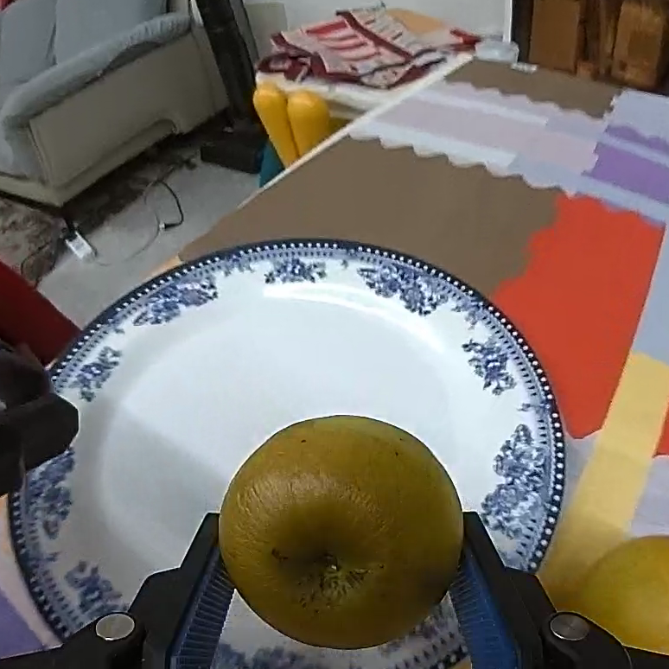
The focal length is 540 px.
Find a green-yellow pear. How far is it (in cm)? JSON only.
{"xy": [342, 531], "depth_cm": 9.0}
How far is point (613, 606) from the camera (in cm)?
11.9
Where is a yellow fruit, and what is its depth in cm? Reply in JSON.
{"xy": [658, 595], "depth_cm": 11.2}
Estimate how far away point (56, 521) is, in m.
0.175
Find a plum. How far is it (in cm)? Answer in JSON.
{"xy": [1, 384], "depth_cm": 12.7}
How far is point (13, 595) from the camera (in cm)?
16.9
